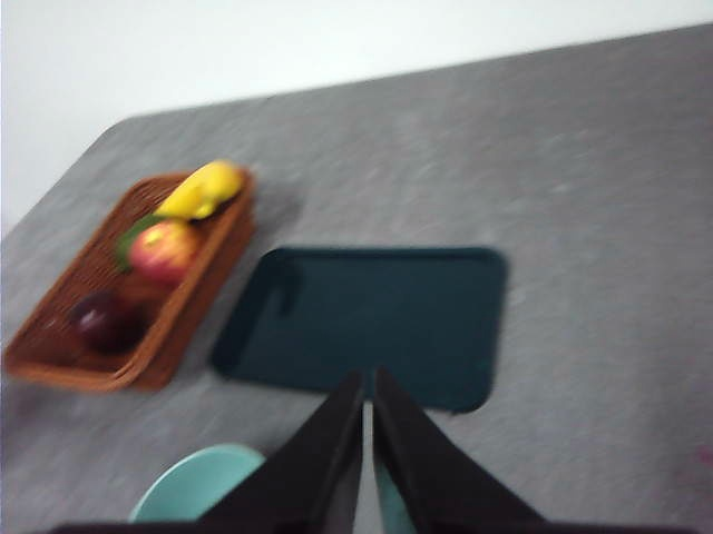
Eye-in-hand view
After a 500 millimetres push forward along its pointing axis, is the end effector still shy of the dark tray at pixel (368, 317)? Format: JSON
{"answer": false}
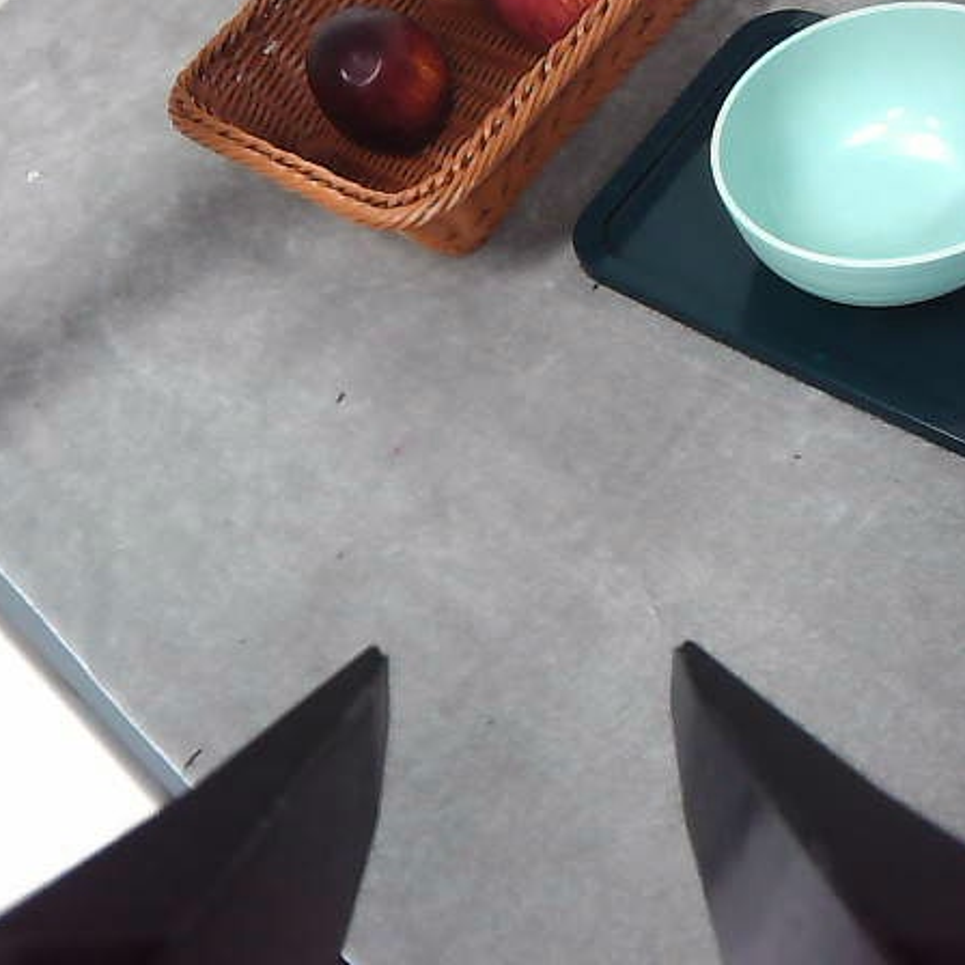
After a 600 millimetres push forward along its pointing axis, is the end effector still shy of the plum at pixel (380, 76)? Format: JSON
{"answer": false}
